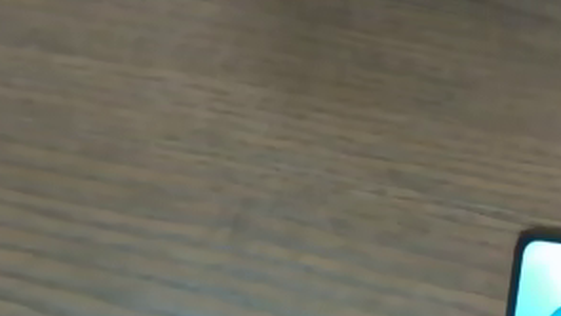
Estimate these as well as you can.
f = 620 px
Q: Compute the depth of point x=356, y=101 in camera coordinates. In mm, please. Number only.
A: 306
Q: So how far is point x=196, y=130 from point x=502, y=233? In mm, please. Number only.
A: 159
Q: What depth does the camera see point x=502, y=233 at? In mm, please. Number only.
A: 297
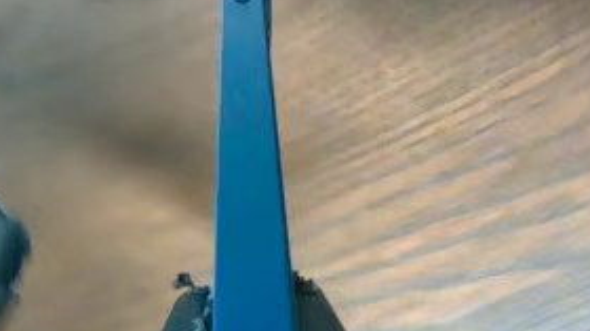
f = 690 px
Q: Compute the depth of point x=525, y=279 in camera coordinates. In mm, please. Number only.
A: 320
Q: So how far is point x=144, y=321 from point x=140, y=108? In mm, please. Number only.
A: 119
Q: What depth does the camera see point x=386, y=1 at? In mm, please. Number only.
A: 351
